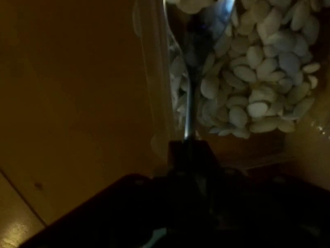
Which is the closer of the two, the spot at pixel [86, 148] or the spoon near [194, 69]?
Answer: It looks like the spoon near [194, 69] is nearer.
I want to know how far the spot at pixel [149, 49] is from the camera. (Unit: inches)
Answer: Estimated at 9.5 inches.
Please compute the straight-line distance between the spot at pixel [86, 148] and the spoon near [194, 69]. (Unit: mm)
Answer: About 191 millimetres.
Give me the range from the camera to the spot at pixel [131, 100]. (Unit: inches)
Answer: Looks like 10.8 inches.
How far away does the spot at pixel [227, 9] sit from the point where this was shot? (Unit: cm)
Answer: Somewhere near 14.1 centimetres.
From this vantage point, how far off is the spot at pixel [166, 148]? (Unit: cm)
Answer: 33.6 centimetres.
